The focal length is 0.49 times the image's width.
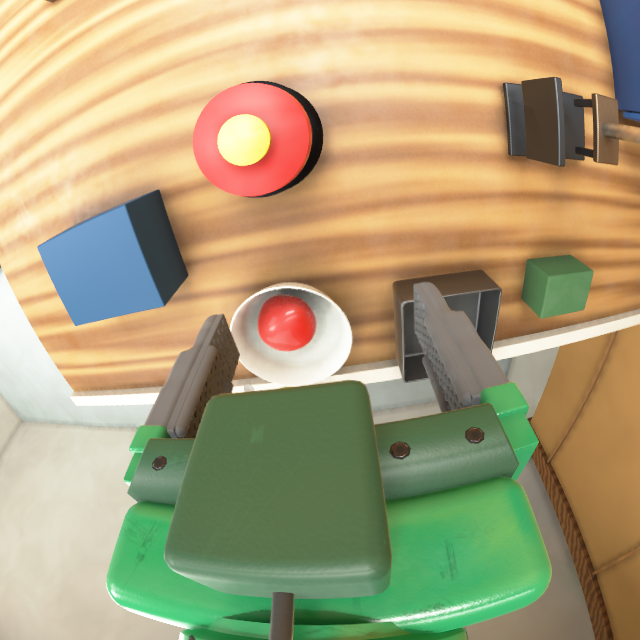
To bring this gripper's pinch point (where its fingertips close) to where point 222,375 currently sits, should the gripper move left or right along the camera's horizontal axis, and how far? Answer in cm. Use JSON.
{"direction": "left", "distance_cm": 4.6}

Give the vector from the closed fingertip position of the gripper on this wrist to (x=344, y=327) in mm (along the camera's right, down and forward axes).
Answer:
(30, 8, 228)

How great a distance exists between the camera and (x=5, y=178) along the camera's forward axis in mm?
277

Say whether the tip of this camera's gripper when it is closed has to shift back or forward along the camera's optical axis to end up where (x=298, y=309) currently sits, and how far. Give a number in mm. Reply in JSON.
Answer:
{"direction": "forward", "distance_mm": 208}

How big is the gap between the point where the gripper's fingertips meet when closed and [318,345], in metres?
0.28

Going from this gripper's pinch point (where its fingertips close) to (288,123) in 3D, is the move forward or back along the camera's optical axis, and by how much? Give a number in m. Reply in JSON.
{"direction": "forward", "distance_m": 0.047}

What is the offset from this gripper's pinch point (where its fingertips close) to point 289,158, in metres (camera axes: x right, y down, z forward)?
(-0.024, -0.127, 0.064)

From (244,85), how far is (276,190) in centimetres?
10.1

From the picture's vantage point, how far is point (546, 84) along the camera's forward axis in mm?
180

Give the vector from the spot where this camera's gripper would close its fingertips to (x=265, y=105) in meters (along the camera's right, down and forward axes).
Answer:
(-0.041, -0.162, 0.038)

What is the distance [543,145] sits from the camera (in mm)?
224

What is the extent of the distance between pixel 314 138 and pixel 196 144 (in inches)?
3.94

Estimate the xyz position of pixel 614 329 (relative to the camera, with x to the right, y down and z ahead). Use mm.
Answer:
(562, 18, 413)

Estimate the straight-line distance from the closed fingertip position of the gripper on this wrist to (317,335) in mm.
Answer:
269

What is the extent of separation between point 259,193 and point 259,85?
3.57 inches

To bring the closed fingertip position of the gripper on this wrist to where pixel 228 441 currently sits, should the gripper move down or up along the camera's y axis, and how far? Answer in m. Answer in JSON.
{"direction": "down", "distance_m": 0.019}

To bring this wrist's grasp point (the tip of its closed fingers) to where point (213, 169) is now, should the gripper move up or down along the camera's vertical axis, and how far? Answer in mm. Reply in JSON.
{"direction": "up", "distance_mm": 123}

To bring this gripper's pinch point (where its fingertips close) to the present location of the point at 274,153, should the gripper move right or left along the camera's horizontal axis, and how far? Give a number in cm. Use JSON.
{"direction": "left", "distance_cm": 3.5}

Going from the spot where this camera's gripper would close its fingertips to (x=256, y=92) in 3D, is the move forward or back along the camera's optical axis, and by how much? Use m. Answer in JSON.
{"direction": "forward", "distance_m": 0.034}

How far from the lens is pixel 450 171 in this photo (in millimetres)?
311
